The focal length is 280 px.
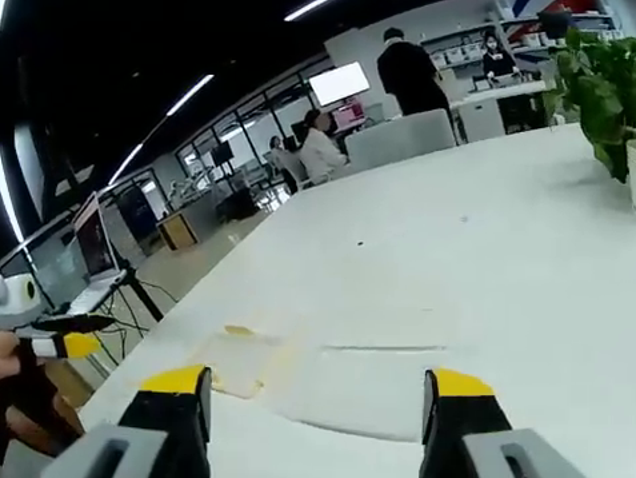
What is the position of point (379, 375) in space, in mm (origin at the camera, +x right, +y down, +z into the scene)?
(66, 145, 269)

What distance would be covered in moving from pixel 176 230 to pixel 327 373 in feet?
16.309

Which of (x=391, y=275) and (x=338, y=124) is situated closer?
(x=391, y=275)

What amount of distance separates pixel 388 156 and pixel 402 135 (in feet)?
0.338

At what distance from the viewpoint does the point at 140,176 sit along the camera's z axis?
15.975 feet

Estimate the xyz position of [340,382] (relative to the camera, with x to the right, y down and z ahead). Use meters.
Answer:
(0.026, 0.159, 0.282)

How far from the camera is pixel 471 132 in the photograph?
228.6 cm

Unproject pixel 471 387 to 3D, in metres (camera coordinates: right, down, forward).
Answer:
(0.056, 0.054, 0.081)

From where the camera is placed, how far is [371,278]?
1.440 feet

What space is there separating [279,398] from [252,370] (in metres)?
0.076

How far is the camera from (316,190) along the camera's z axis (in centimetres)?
117.9

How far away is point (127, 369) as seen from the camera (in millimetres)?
472

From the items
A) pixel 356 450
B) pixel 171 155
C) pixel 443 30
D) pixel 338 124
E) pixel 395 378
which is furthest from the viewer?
pixel 171 155

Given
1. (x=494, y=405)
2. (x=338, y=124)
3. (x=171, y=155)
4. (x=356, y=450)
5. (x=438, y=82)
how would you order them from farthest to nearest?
(x=171, y=155)
(x=338, y=124)
(x=438, y=82)
(x=356, y=450)
(x=494, y=405)

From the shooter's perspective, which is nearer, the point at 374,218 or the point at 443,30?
the point at 374,218

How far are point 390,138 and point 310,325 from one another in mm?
869

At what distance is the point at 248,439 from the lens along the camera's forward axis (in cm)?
24.6

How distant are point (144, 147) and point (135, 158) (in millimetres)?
316

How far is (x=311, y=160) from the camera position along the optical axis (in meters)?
2.433

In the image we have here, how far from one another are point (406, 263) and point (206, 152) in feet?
18.069

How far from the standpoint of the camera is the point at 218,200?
16.737 feet

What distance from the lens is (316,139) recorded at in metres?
2.425
